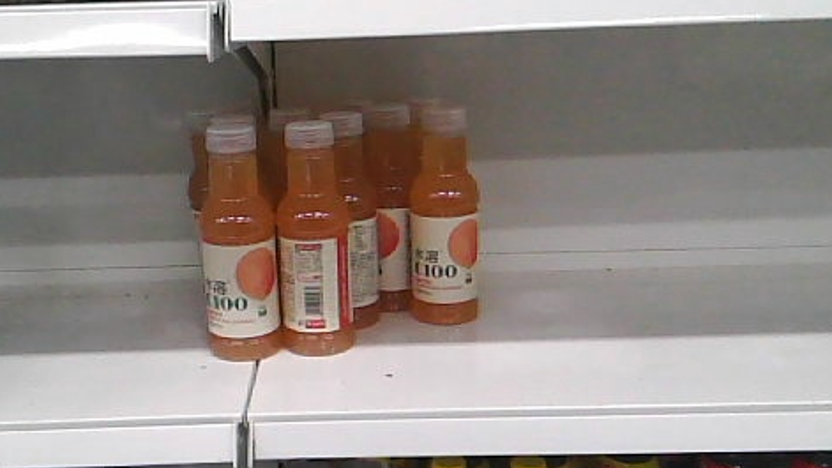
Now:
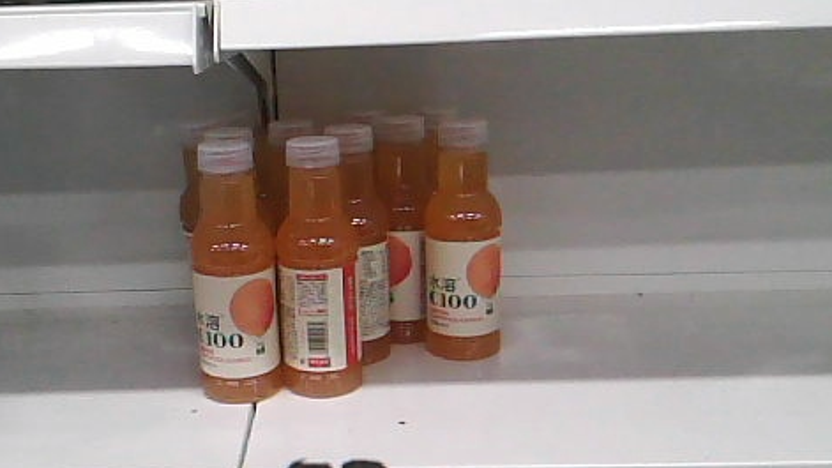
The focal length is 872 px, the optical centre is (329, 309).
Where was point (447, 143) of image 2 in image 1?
[431, 128]
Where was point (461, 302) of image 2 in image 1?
[443, 272]
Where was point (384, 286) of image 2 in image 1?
[373, 258]
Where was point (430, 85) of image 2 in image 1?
[415, 77]
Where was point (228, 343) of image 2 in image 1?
[234, 306]
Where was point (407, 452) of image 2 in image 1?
[393, 399]
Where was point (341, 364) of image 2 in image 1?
[335, 326]
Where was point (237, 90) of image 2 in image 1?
[241, 82]
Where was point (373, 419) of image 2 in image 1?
[363, 373]
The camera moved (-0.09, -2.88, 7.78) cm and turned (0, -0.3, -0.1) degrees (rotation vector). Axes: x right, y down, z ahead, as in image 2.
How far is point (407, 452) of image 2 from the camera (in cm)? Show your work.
Same point in image 1: (393, 399)
Lens distortion: small
With the camera's turn undone = (393, 399) rotated by (0, 0.3, 0.1) degrees = (397, 399)
Disparity in y = 399 - 452 = -53 px
Pixels from centre = 399 - 309 = 90 px
Depth = (focal length × move down - pixels from centre × move ahead) / disparity = (872 × (-2.88) - 90 × 7.78) / (-53) = (-2511.36 - 700.2) / (-53) = -3211.56 / (-53) = 60.6 cm
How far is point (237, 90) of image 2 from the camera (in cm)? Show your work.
Same point in image 1: (241, 82)
Lens distortion: small
With the camera's turn undone = (241, 82) rotated by (0, 0.3, 0.1) degrees = (246, 82)
Disparity in x = 246 - 237 = 9 px, too small to triangulate
Estimated depth ≈ 83.7 cm
